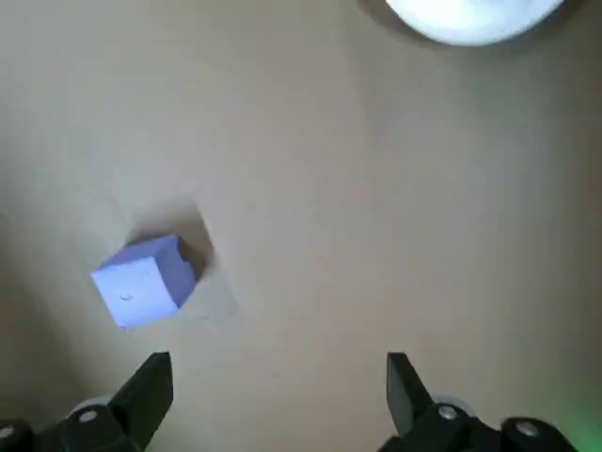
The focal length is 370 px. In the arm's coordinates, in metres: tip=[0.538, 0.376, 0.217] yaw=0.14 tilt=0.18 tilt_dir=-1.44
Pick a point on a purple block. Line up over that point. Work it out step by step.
Purple block: pixel (145, 282)
Spot straight below the gripper: (294, 220)
Offset right in the picture ≈ -0.125 m
Offset up in the picture ≈ -0.036 m
Picture right, in the arm's axes = (cos(yaw), sin(yaw)) = (cos(0.14), sin(0.14)) = (0.990, 0.140)
Picture up, in the arm's axes = (-sin(yaw), cos(yaw)) = (-0.140, 0.990)
Move = offset right × picture right + offset up × picture up = -0.125 × (0.990, 0.140) + (-0.036) × (-0.140, 0.990) = (-0.119, -0.053) m
New position = tip + move = (0.538, 0.376) + (-0.119, -0.053) = (0.419, 0.323) m
Length of the move = √((-0.119)² + (-0.053)²) = 0.130 m
Lined up to begin with (within 0.02 m)? 0.130 ≥ 0.02, so no
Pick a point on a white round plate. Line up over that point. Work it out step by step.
White round plate: pixel (458, 23)
Spot straight below the gripper: (294, 220)
Offset right in the picture ≈ 0.136 m
Offset up in the picture ≈ 0.171 m
Picture right, in the arm's axes = (cos(yaw), sin(yaw)) = (cos(0.14), sin(0.14)) = (0.990, 0.140)
Picture up, in the arm's axes = (-sin(yaw), cos(yaw)) = (-0.140, 0.990)
Move = offset right × picture right + offset up × picture up = 0.136 × (0.990, 0.140) + 0.171 × (-0.140, 0.990) = (0.111, 0.188) m
New position = tip + move = (0.538, 0.376) + (0.111, 0.188) = (0.649, 0.564) m
Length of the move = √(0.111² + 0.188²) = 0.218 m
Lined up to begin with (within 0.02 m)? 0.218 ≥ 0.02, so no
